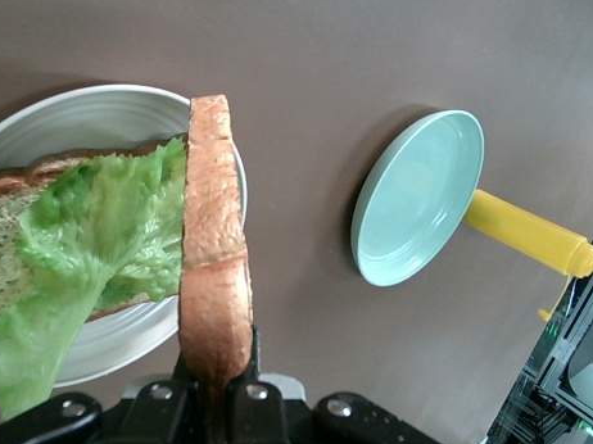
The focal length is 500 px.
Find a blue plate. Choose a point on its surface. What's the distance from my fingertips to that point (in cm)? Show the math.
Where the fingertips would meet: at (220, 353), depth ≈ 16.4 cm
Blue plate: at (420, 185), depth ≈ 53.1 cm
Ahead = object depth - fingertip depth = 53.1 - 16.4 = 36.7 cm
Right of the fingertips ≈ 19.0 cm
Down from the fingertips ≈ -4.1 cm
Total distance = √(ahead² + right² + down²) = √(36.7² + 19.0² + (-4.1)²) = 41.5 cm
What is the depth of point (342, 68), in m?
0.39
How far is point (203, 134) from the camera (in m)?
0.18
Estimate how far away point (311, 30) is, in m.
0.35
